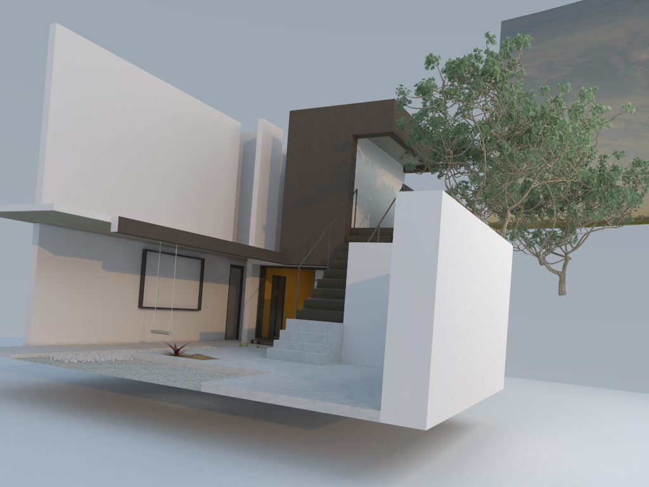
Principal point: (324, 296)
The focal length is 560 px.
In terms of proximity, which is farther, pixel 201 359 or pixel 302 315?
pixel 302 315

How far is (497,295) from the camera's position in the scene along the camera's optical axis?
826 cm

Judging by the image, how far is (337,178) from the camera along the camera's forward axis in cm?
1302

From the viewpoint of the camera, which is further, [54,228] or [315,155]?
[315,155]

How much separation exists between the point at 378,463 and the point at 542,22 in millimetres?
22362

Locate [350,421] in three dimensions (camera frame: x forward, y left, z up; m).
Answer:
(8.82, -0.41, -1.97)

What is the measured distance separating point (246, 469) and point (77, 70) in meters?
8.48

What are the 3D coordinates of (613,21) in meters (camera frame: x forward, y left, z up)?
(20.95, -10.83, 10.30)

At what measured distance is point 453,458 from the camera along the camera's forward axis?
7.01 meters

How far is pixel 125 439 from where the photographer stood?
6763 mm

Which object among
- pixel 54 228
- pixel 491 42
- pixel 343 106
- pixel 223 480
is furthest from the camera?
pixel 343 106

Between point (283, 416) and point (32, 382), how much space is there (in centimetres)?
494

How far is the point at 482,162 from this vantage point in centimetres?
1188

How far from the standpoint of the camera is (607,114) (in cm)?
2089

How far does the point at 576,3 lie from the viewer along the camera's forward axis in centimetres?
2191

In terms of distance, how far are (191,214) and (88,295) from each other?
11.4ft

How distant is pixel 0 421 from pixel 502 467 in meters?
6.32

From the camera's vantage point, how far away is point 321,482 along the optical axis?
5.64 metres

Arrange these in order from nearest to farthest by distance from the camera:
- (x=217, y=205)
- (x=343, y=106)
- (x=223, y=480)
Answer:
1. (x=223, y=480)
2. (x=343, y=106)
3. (x=217, y=205)

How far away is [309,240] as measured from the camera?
43.5ft

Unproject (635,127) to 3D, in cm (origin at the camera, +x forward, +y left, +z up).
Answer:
(2018, -1121, 608)

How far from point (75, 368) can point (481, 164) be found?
29.2 ft

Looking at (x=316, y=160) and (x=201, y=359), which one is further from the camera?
(x=316, y=160)
